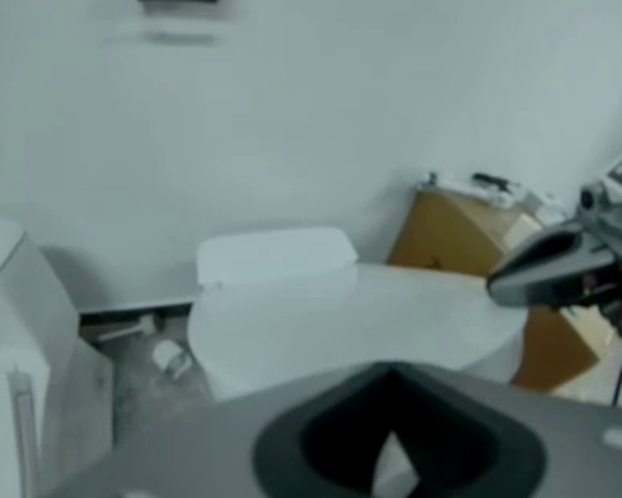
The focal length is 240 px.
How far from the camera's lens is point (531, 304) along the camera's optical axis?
0.133 m

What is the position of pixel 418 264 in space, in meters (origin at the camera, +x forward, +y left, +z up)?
(0.864, -0.408, -0.061)

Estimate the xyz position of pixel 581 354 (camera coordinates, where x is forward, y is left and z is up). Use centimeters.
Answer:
(30.7, -59.7, -26.3)

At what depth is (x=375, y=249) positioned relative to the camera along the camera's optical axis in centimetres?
101.9

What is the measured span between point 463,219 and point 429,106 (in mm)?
371

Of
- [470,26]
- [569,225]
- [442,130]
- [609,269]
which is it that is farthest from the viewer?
[442,130]

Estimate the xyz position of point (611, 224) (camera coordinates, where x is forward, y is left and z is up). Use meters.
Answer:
(0.087, -0.211, 0.018)

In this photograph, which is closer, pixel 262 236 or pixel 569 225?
pixel 569 225

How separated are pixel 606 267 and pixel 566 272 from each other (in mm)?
30

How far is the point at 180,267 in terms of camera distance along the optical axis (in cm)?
81.6

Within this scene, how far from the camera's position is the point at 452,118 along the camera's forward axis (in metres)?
0.641

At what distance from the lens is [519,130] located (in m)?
0.712

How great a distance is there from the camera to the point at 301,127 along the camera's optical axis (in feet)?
1.966

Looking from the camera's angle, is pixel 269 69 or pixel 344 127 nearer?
pixel 269 69

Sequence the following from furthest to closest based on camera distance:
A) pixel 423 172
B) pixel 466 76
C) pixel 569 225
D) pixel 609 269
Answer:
1. pixel 423 172
2. pixel 466 76
3. pixel 569 225
4. pixel 609 269

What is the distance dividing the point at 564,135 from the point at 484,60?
2.865 feet

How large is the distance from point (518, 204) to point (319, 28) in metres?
1.135

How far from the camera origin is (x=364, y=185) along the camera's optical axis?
2.531ft

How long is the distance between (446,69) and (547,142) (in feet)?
2.778

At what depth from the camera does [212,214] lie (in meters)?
0.716

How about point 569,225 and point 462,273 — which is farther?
point 462,273

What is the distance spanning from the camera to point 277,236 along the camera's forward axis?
66.4 centimetres

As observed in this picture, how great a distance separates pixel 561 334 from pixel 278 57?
93.6 cm
